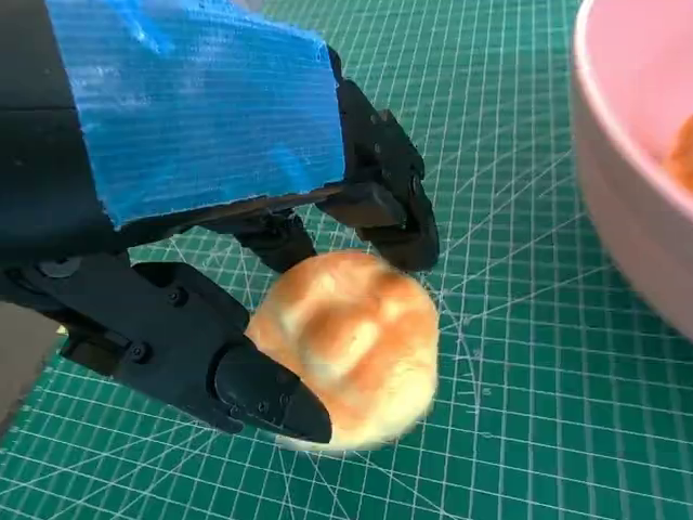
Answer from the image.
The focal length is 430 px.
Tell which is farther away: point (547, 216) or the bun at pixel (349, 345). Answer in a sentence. As for point (547, 216) and the bun at pixel (349, 345), the farther away is point (547, 216).
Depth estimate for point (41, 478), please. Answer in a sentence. The distance between the lens and point (41, 478) is 7.3 in.
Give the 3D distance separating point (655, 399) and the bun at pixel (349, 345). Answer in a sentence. The Euclidean distance from point (655, 399) to the bun at pixel (349, 345) measures 4.5 in.
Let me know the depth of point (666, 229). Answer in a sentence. Point (666, 229) lies at roughly 3.7 in from the camera.
